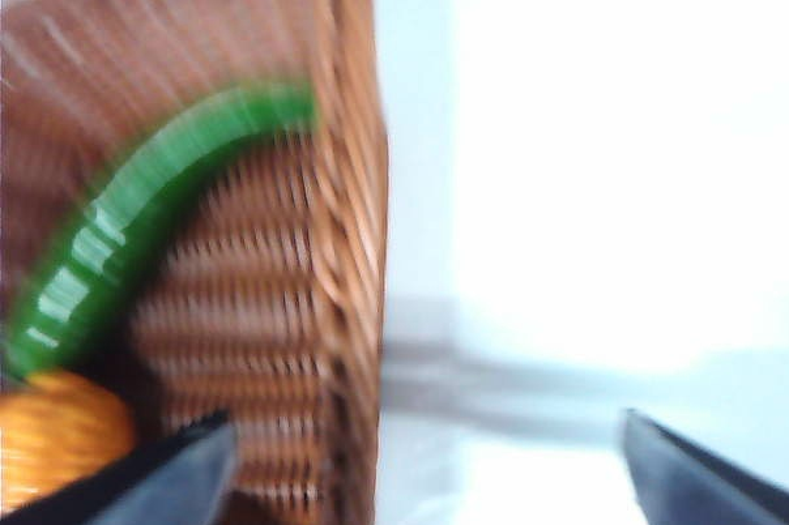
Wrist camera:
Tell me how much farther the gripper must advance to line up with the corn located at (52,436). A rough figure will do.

6 cm

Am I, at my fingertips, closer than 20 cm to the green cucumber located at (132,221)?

yep

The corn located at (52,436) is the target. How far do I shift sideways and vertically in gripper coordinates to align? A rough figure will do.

left 12 cm, then down 3 cm

